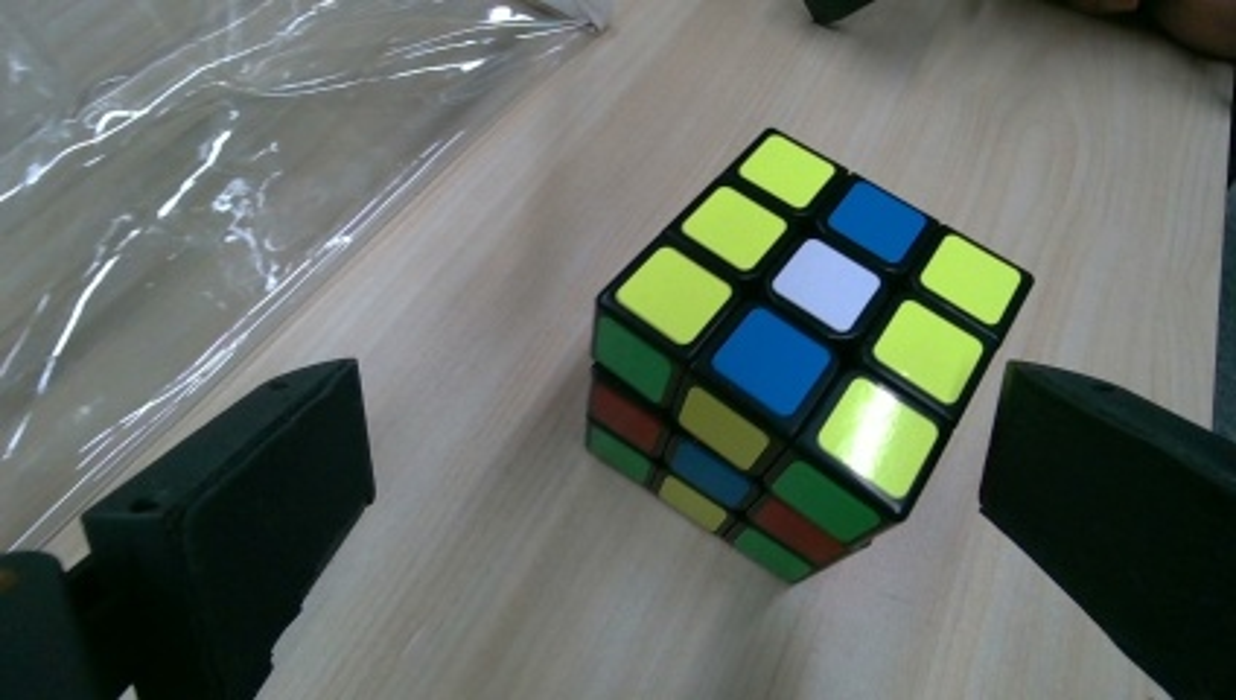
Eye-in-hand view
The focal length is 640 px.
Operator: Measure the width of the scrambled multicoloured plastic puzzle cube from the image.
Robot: 2.2in
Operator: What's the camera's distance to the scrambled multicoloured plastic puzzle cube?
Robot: 4.0in
